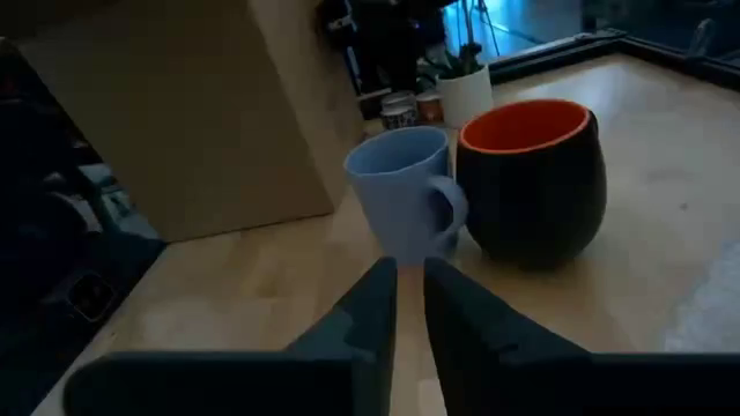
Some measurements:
Q1. Length of the straight line joining the spot at [446, 212] and the spot at [490, 217], in centimeters? Round it. Just the number.
A1. 5

Q2. Of the spot at [231, 116] and the spot at [375, 326], which one is farther from the camera?
A2. spot at [231, 116]

Q3. Quick one: the spot at [20, 329] nearer the lens than the spot at [446, 212]? (Y/N)
A3. N

Q4. Which is closer to the camera if you compare the spot at [380, 141] and the spot at [471, 169]?
A4. spot at [471, 169]

Q5. Calculate the distance from the spot at [471, 169] to the spot at [375, 326]. In centimeters, please. Round it. Just the number.
A5. 20

Q6. Distance of the spot at [490, 217] from the lens, in centimeters? Round it. Just the number.
A6. 25

